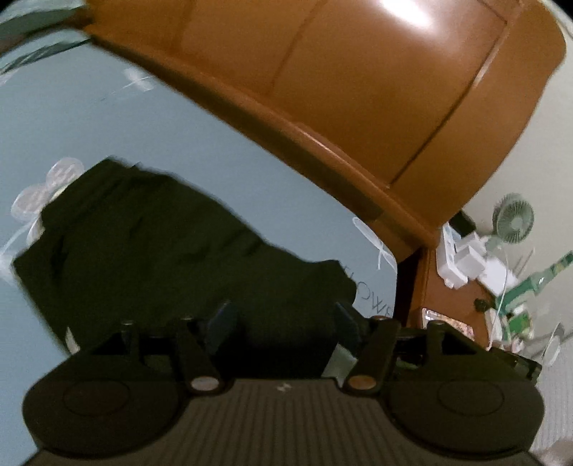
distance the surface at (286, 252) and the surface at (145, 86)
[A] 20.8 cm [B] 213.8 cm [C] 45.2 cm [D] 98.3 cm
[C] 45.2 cm
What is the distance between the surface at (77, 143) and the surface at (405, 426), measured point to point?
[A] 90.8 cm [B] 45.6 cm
[B] 45.6 cm
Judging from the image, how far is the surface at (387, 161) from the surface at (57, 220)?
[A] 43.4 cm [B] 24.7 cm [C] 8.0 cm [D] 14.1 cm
[A] 43.4 cm
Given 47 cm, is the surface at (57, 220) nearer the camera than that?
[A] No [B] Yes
[B] Yes
